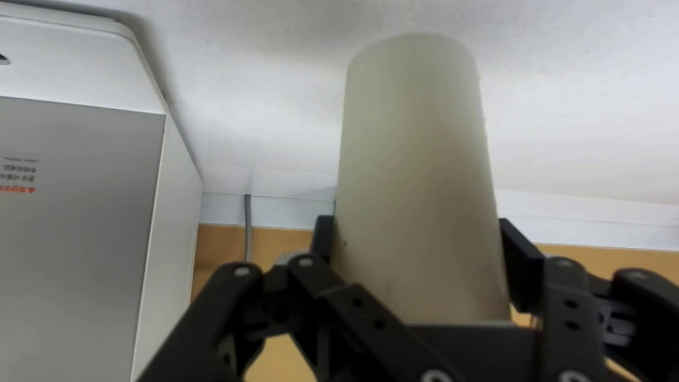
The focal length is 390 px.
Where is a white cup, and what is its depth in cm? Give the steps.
Pixel: (416, 159)
Edges: (337, 194), (490, 173)
Size in pixels = √((490 - 337)² + (194 - 173)²) = 154 px
Actual size ≈ 6.1 cm
Distance from the camera = focal length · actual size / size in pixels = 390 · 6.1 / 154 = 15.4 cm
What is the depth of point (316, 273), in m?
0.12
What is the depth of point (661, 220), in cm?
78.3
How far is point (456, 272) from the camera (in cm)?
12.8
